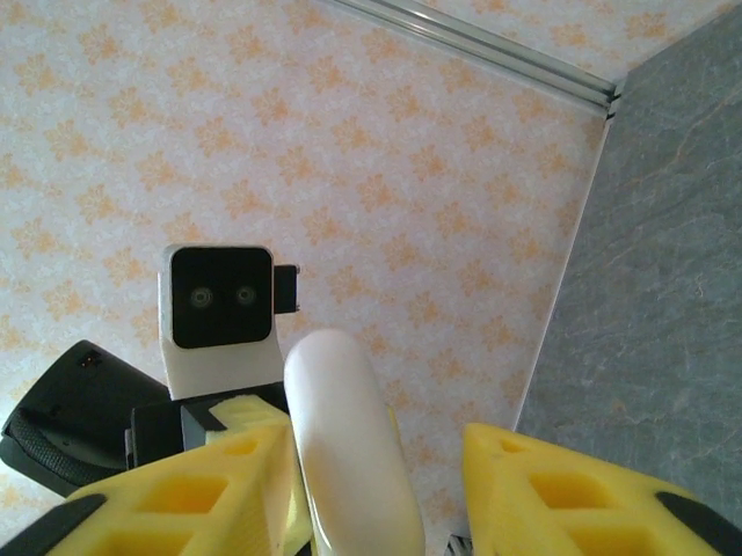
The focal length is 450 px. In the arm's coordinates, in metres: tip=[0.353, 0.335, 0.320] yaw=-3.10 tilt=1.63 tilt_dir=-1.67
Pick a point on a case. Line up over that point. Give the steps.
Case: pixel (342, 429)
Going straight down, the gripper lands at: (377, 444)
Error right in the picture ≈ 0.001 m
Error up in the picture ≈ 0.000 m
Picture right, in the arm's axes = (cos(yaw), sin(yaw)) = (cos(-3.10), sin(-3.10)) = (-0.999, -0.042)
Picture up, in the arm's axes = (-sin(yaw), cos(yaw)) = (0.042, -0.999)
Move = error right × picture right + error up × picture up = 0.001 × (-0.999, -0.042) + 0.000 × (0.042, -0.999) = (-0.001, 0.000) m
Goal = tip + move = (0.353, 0.335) + (-0.001, 0.000) = (0.352, 0.335) m
Length of the move = √((-0.001)² + 0.000²) = 0.001 m
Already lined up (within 0.02 m)? 0.001 < 0.02, so yes
